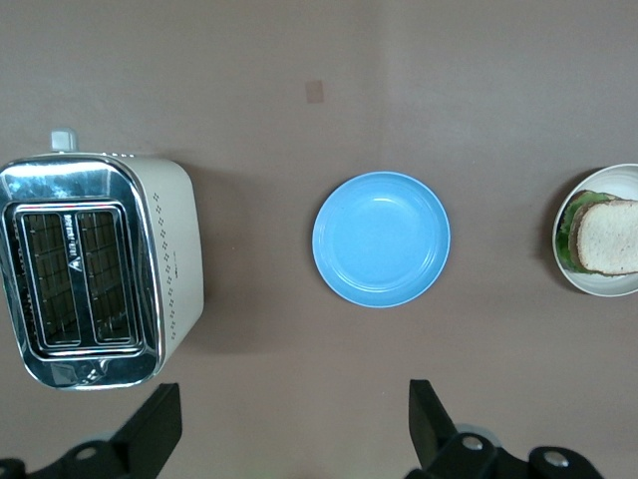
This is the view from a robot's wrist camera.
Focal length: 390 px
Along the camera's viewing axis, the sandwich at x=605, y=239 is 53 cm out.
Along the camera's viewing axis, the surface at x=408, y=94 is 54 cm out.
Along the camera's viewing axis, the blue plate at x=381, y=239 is 57 cm out.
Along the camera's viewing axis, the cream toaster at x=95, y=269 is 40 cm out.
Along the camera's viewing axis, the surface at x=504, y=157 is 56 cm out.
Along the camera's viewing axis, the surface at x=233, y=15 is 51 cm out.
